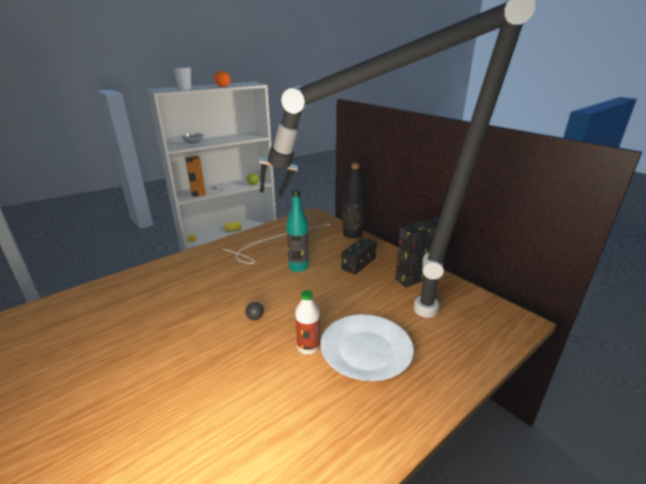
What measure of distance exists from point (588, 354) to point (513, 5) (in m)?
1.736

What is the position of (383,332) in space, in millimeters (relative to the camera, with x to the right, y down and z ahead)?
(175, 262, 1120)

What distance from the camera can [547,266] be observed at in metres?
1.275

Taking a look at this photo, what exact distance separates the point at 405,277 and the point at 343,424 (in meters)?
0.577

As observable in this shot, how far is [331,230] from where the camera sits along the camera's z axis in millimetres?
1703

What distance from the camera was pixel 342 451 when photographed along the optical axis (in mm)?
814

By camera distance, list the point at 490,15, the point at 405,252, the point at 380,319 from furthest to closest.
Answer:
the point at 405,252 → the point at 380,319 → the point at 490,15

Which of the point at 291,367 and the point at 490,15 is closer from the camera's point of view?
the point at 490,15

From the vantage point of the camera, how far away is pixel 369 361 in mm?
1027

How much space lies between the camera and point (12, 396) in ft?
3.073

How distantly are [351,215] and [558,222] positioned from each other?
72.4 centimetres

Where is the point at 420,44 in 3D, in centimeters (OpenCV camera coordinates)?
(21.2, -43.3, 84.8)

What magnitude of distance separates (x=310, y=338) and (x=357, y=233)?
0.691 m

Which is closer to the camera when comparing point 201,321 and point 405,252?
point 201,321

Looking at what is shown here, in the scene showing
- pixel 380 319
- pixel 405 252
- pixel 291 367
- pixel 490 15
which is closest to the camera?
pixel 490 15

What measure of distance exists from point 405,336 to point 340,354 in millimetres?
192

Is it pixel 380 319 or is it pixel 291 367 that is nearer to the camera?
pixel 291 367

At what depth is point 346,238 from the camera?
163.6 cm

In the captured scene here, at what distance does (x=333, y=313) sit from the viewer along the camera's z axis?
1.210m

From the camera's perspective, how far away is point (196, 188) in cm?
212.3

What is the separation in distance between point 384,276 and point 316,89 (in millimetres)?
714

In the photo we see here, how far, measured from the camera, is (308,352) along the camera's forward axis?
1053mm

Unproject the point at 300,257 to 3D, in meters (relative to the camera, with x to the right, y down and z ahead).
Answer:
(-0.082, 0.056, 1.385)
